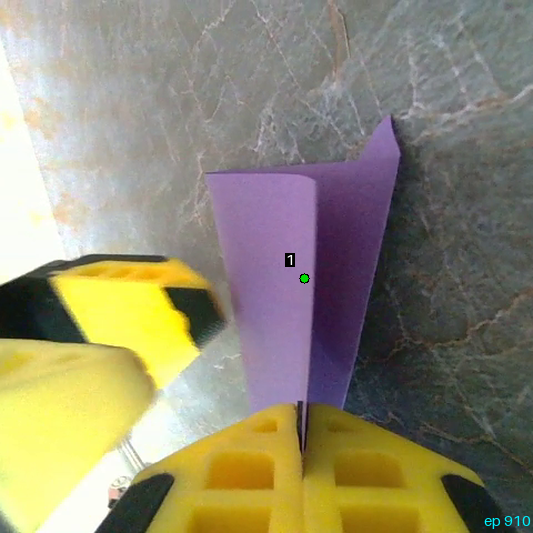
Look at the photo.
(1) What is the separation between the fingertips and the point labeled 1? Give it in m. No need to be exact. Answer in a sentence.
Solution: Right now, the point labeled 1 is 0.03 m from the gripper tips.
